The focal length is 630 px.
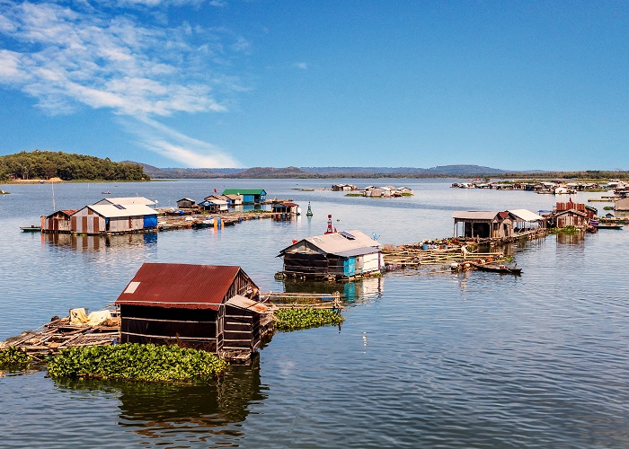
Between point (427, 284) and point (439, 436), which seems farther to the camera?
point (427, 284)

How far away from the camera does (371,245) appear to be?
2660 inches

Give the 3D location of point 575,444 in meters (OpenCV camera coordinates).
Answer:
(11.19, 9.45, 26.81)

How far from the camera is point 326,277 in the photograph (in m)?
62.0

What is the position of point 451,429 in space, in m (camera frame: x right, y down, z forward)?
(6.18, 9.26, 28.22)

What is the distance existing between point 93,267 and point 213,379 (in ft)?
140

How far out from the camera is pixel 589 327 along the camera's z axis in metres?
45.1

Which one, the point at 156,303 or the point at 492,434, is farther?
the point at 156,303

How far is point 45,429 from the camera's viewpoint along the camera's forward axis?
28.3 m

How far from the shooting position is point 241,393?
3262 cm

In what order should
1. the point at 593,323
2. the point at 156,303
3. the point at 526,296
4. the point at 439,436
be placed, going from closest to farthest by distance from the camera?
the point at 439,436 → the point at 156,303 → the point at 593,323 → the point at 526,296

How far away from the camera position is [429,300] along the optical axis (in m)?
54.1

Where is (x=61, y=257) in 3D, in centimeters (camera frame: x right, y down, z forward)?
(-3219, 417, 7962)

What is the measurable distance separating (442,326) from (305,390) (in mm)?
15764

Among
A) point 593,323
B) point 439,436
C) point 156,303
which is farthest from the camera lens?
point 593,323

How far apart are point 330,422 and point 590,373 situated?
16352 millimetres

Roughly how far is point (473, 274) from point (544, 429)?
133ft

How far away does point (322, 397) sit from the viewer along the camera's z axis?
31656 mm

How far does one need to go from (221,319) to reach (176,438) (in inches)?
360

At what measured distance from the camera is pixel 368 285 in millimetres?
60938

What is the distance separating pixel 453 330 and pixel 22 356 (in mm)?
27954

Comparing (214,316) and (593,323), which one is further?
(593,323)

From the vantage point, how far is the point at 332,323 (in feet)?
152
